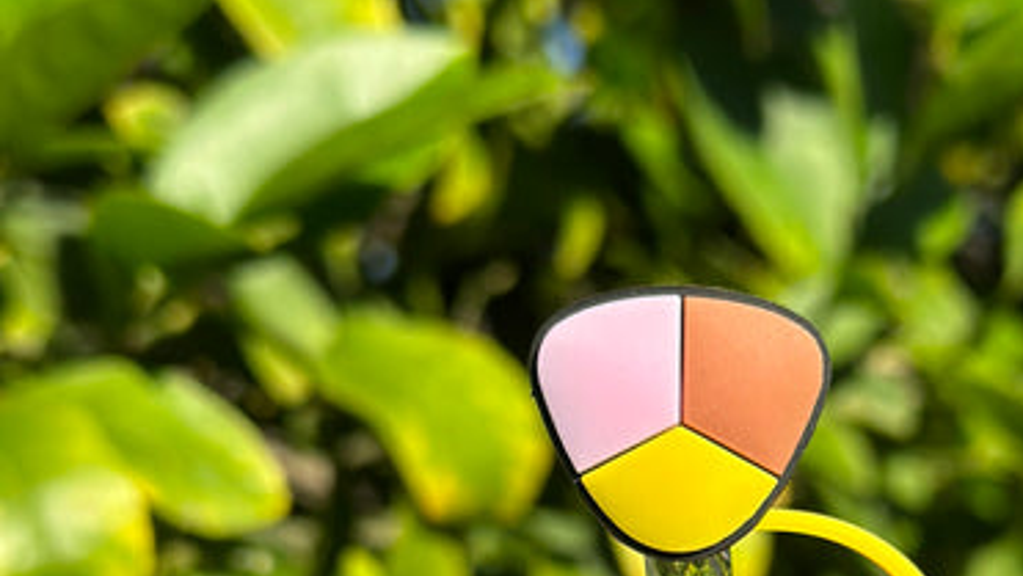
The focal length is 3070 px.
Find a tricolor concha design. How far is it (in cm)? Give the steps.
Pixel: (679, 409)
Opposite edges: (536, 398), (814, 420)
Size in the image = √((814 - 536)² + (420 - 398)²) = 279 px
Actual size ≈ 2.6 cm
Depth = focal length × actual size / size in the image = 3070 × 2.6 / 279 = 28.6 cm
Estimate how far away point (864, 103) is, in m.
0.439
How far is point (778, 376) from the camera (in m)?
0.282
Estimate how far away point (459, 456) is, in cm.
38.4
